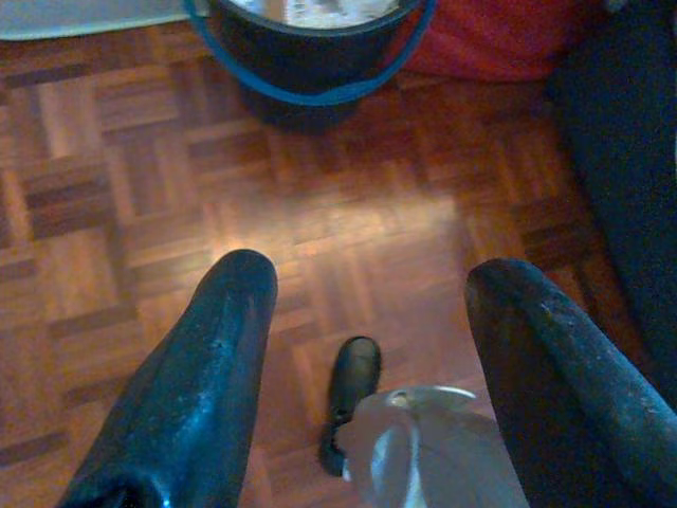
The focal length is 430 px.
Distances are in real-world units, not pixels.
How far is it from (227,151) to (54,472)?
0.520 meters

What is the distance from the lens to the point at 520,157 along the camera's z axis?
2.445 feet

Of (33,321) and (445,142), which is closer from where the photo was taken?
(33,321)

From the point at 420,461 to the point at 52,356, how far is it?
1.892ft

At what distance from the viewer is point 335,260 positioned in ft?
2.213

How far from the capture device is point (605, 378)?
6.1cm

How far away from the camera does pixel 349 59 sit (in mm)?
476

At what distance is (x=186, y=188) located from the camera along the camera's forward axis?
667mm

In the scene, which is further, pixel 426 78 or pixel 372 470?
pixel 426 78

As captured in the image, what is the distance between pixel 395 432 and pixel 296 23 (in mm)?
541

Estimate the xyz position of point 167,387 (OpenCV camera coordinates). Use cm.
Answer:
(-2.3, 1.8, 5.8)

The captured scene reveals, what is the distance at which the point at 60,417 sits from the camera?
23.51 inches

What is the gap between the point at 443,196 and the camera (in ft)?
2.342

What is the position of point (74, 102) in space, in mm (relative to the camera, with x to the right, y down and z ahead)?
(-411, -238, 666)

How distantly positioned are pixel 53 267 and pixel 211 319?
68.6cm

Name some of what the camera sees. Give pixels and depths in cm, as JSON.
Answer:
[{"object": "parquet floor", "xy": [127, 211], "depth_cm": 65.2}]

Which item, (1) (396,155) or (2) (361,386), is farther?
(1) (396,155)

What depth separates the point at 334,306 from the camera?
0.663 metres
